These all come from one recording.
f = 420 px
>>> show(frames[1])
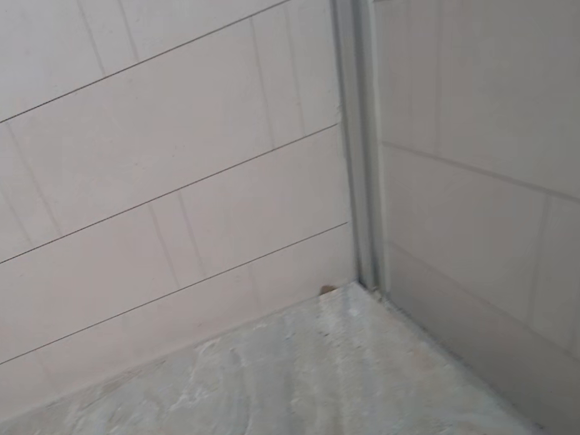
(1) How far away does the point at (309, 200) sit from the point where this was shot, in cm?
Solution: 57.7
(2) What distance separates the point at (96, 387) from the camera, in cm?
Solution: 50.3
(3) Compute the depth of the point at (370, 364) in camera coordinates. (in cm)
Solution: 48.6
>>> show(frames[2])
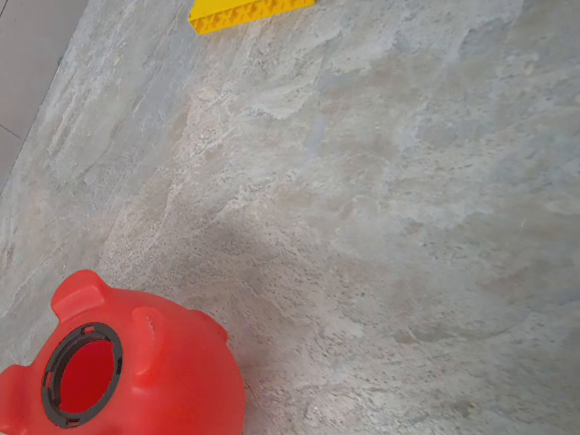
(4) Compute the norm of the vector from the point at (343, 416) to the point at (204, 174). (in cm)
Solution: 17.7
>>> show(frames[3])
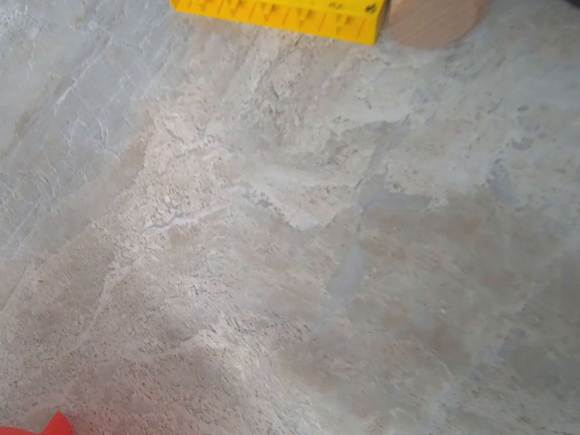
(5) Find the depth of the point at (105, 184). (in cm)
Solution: 20.8
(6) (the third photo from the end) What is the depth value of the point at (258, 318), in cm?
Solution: 59.7
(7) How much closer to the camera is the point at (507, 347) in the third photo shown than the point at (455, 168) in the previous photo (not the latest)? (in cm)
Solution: 6.9
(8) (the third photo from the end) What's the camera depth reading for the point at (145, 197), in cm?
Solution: 49.1
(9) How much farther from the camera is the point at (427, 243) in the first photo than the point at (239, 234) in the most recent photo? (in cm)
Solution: 31.4
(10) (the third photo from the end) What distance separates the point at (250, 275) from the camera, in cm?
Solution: 58.1
